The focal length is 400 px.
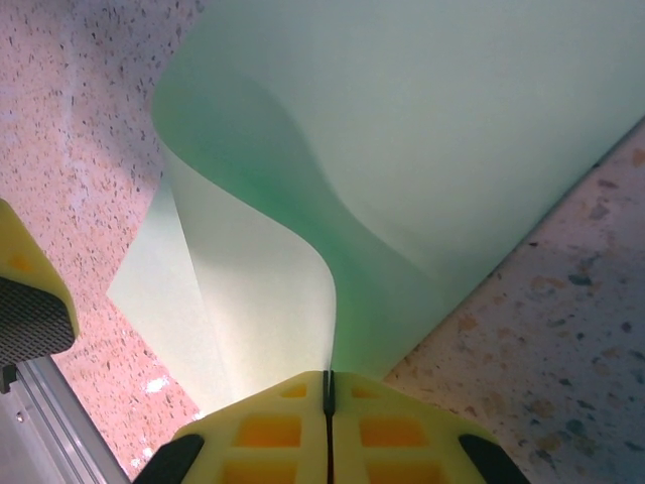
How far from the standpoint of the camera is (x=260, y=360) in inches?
4.69

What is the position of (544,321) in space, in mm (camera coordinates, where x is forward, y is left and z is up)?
(71, -40, -14)

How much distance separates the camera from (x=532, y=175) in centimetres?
6.7

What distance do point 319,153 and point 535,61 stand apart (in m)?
0.047

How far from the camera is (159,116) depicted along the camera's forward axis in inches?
5.22

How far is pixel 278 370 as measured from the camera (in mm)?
114

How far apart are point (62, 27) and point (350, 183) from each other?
0.158 meters

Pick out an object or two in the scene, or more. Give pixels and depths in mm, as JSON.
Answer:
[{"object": "sheet", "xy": [423, 130], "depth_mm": 77}]

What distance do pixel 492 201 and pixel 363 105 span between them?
1.32 inches

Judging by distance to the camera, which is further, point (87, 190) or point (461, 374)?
point (87, 190)

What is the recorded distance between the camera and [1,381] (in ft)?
1.155

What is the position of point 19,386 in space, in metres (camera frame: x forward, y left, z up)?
(0.342, 0.267, -0.123)

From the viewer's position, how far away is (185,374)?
0.513 feet

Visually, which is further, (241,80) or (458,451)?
(241,80)

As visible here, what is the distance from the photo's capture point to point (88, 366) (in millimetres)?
229

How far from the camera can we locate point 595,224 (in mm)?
63

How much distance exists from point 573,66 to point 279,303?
0.083 metres

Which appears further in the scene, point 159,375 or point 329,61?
point 159,375
